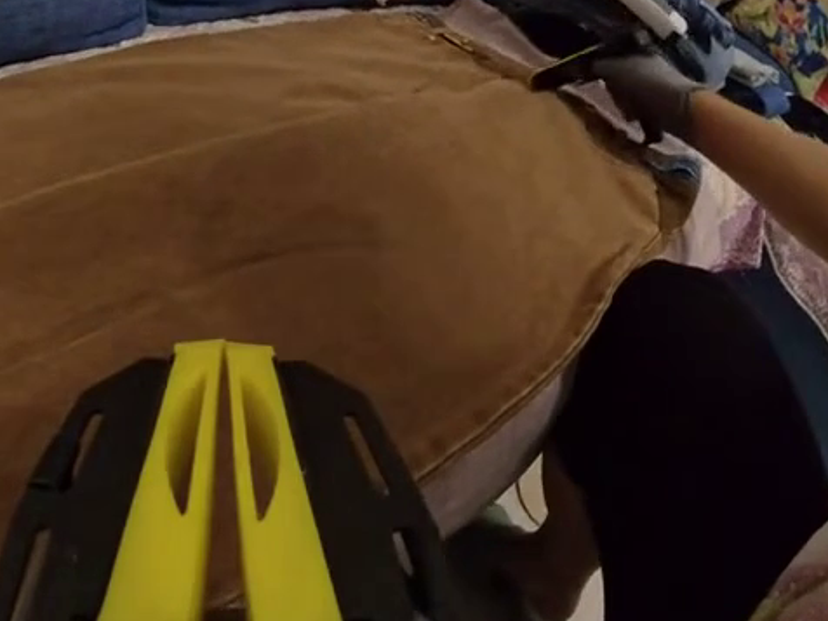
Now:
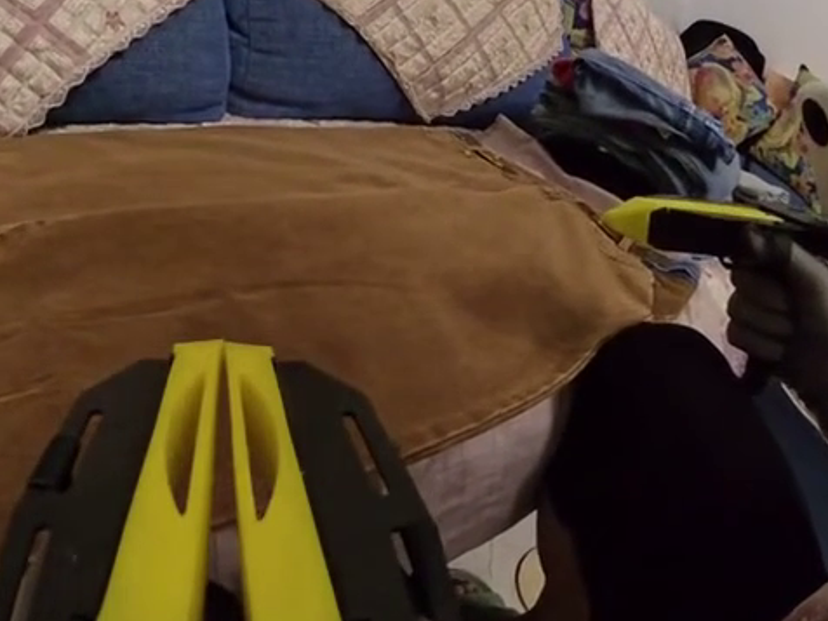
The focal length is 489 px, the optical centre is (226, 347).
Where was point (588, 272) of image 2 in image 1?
[588, 186]
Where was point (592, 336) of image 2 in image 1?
[602, 280]
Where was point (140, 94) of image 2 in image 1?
[40, 25]
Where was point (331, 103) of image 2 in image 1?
out of view
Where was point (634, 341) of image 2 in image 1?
[646, 284]
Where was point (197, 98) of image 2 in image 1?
[110, 15]
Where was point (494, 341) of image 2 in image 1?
[496, 302]
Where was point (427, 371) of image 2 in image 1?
[421, 361]
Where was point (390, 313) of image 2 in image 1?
[370, 285]
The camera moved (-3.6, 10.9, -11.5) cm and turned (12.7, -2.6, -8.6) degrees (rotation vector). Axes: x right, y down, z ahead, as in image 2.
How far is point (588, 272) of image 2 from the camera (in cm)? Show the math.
Same point in image 1: (588, 186)
Lens distortion: too large to triangulate
Depth by eye ≈ 73.3 cm
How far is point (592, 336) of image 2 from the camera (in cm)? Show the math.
Same point in image 1: (602, 280)
Lens distortion: too large to triangulate
Depth by eye ≈ 58.4 cm
